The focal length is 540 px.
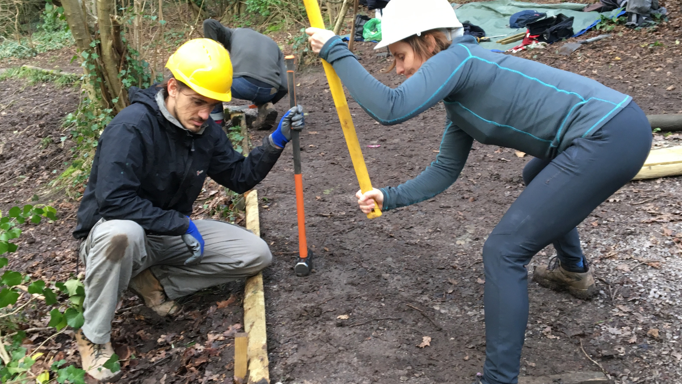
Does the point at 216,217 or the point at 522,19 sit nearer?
the point at 216,217

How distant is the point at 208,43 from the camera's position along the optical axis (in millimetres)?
2994

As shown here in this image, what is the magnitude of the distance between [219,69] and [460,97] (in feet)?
4.44

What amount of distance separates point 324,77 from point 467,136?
267 inches

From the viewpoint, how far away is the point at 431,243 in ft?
12.7

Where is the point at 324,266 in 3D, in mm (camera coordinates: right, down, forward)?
(-112, 503, 3673)

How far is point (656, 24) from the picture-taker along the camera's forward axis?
8.93 meters

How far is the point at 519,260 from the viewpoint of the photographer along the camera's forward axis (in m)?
2.14

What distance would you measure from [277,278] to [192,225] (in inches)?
26.8

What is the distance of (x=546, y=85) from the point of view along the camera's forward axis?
2.16m

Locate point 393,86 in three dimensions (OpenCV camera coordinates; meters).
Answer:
(0.81, -1.62, 8.24)

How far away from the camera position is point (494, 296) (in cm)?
216

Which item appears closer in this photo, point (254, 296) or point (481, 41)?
point (254, 296)

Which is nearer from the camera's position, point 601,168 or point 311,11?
point 601,168

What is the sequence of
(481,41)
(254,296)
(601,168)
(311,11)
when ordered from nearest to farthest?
1. (601,168)
2. (311,11)
3. (254,296)
4. (481,41)

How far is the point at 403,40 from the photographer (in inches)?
87.7

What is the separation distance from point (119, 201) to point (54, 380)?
98cm

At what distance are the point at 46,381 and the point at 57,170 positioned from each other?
5002 millimetres

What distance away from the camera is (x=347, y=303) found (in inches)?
128

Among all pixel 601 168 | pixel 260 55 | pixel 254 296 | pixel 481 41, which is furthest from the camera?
pixel 481 41

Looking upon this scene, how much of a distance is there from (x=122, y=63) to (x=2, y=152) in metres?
3.46

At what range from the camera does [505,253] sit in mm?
2120

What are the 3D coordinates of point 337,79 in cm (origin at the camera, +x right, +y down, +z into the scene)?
(-2, -56, 267)
